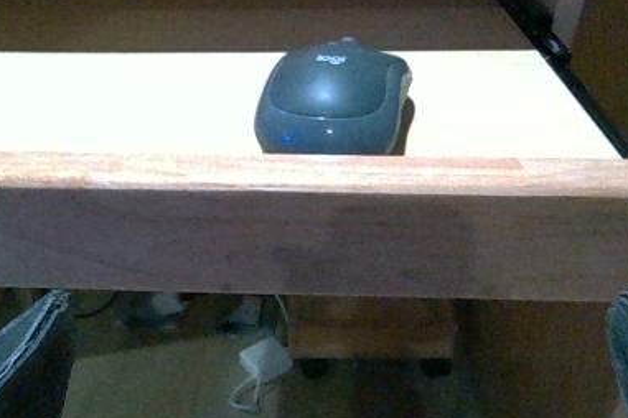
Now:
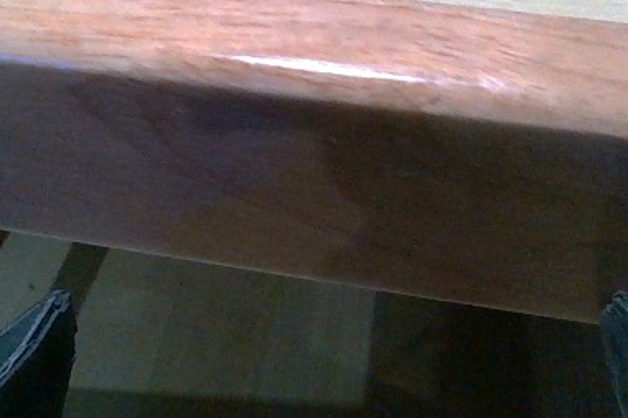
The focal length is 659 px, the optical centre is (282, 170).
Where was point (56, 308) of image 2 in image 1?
on the gripper
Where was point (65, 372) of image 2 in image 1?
on the gripper
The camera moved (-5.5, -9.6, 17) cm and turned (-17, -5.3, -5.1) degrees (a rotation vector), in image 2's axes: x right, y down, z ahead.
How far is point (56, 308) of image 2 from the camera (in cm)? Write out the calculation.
Match in image 1: it moves with the camera, so can't triangulate
Estimated depth ≈ 9.3 cm
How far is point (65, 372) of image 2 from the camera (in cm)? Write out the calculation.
Match in image 1: it moves with the camera, so can't triangulate
Estimated depth ≈ 9.7 cm
